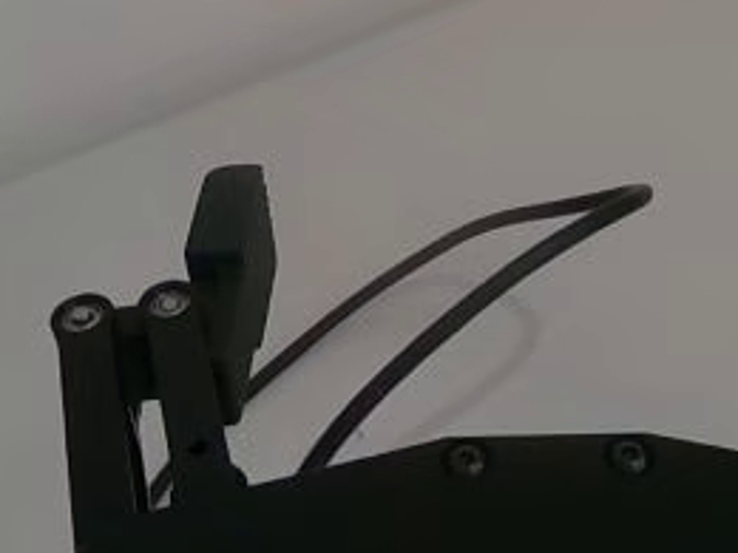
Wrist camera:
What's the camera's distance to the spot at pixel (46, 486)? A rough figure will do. Estimated at 15 inches.
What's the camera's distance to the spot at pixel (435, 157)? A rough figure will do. Estimated at 18 inches.
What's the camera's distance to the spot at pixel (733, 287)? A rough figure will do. Estimated at 14 inches.
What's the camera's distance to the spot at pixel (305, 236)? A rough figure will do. Estimated at 17 inches.
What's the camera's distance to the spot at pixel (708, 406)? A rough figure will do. Estimated at 12 inches.
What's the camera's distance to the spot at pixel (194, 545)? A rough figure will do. Estimated at 4 inches.
